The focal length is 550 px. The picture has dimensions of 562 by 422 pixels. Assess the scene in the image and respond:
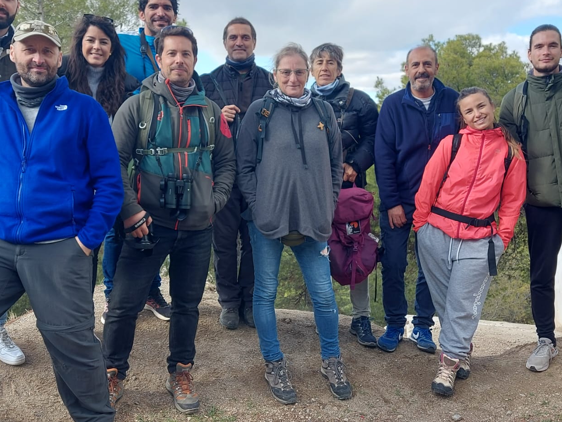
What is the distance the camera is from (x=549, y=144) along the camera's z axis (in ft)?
12.8

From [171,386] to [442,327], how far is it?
6.32 feet

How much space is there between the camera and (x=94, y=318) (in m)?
2.68

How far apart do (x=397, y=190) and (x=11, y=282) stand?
8.92 feet

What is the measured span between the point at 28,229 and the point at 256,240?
4.68ft

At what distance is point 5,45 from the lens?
3.45 m

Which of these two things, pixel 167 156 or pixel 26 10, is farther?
pixel 26 10

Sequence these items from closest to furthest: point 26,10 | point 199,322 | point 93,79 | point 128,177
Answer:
point 128,177 → point 93,79 → point 199,322 → point 26,10

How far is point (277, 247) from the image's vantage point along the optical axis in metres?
3.54

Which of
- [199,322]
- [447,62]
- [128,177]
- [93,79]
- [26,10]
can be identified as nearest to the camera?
[128,177]

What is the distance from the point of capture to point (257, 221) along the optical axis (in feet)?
11.4

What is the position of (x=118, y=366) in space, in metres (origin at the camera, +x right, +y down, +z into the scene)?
(-0.98, 0.94, 3.36)

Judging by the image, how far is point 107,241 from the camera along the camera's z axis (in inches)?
140

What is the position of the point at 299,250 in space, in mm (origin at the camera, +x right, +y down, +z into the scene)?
(121, 257, 3610)

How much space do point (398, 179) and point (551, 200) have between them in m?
1.06

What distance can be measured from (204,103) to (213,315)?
2.43 m

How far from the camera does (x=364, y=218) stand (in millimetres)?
4134

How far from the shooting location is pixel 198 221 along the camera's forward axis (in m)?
3.18

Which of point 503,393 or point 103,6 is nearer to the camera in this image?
point 503,393

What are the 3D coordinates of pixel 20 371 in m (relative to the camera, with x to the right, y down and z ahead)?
(-1.77, 1.09, 3.76)

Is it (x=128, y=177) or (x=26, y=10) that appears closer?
(x=128, y=177)

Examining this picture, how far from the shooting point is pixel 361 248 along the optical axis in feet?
13.7

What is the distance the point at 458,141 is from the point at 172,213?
6.52 feet
